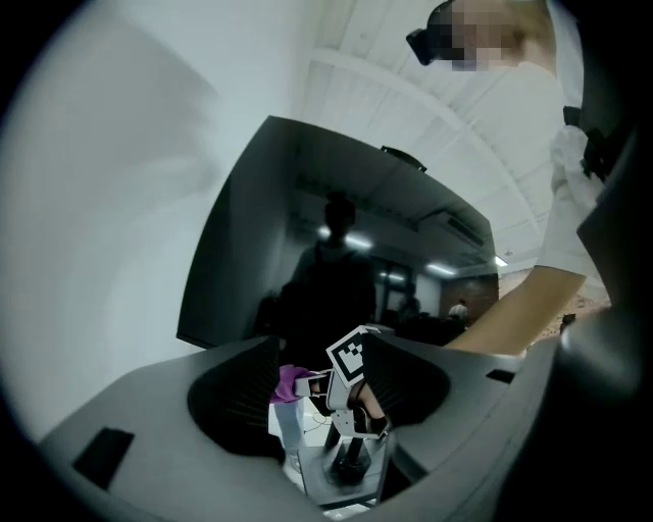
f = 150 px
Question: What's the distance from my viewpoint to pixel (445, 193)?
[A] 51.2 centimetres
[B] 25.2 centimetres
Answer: [A] 51.2 centimetres

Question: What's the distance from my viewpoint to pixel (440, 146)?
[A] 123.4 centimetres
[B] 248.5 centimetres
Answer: [A] 123.4 centimetres

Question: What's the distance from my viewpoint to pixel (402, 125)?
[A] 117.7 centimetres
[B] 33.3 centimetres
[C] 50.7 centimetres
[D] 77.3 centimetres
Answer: [A] 117.7 centimetres

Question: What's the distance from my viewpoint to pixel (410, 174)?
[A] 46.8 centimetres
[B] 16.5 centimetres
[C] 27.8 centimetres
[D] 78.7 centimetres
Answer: [A] 46.8 centimetres

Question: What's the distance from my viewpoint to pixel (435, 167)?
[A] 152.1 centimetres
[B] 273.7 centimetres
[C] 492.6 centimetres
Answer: [A] 152.1 centimetres

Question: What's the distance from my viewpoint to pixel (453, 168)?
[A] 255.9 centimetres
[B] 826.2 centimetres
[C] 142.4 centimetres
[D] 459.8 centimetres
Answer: [C] 142.4 centimetres

